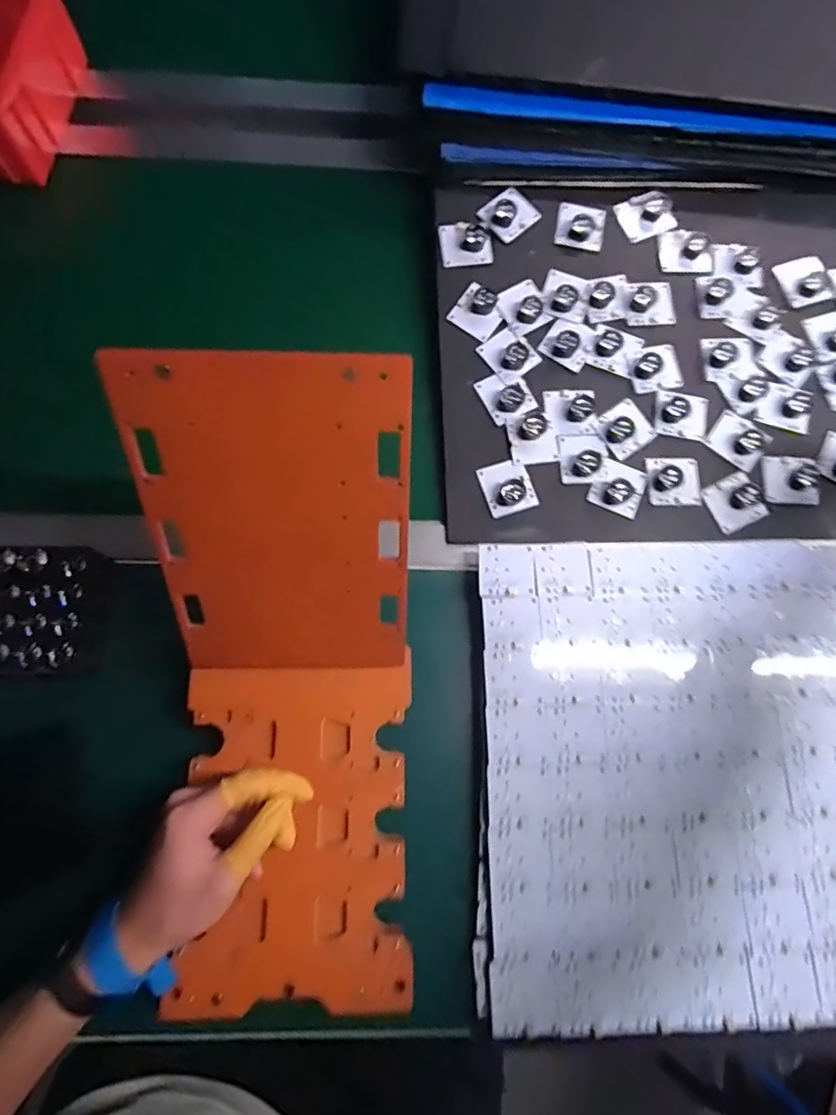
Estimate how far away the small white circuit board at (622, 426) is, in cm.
52.6
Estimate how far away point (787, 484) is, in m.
0.517
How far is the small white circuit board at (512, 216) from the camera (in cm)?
56.5
